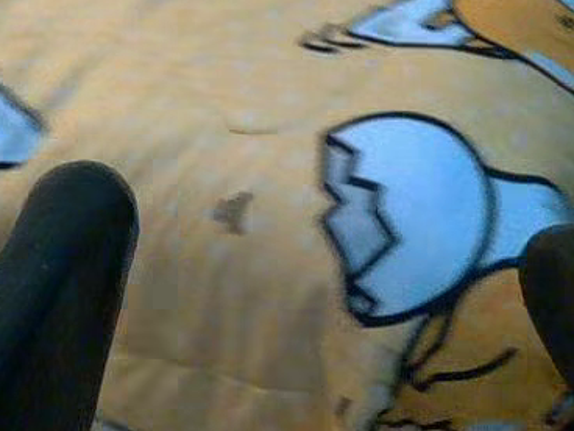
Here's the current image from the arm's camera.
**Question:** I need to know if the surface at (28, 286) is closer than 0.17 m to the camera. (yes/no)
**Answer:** yes

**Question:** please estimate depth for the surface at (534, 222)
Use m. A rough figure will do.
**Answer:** ~0.36 m

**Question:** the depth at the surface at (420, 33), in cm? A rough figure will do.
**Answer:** ~43 cm

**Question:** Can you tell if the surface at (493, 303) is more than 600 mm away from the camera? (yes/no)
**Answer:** no

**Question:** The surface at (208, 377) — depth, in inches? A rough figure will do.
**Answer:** ~17 in

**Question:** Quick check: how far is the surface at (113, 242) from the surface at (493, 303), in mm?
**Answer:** ~292 mm

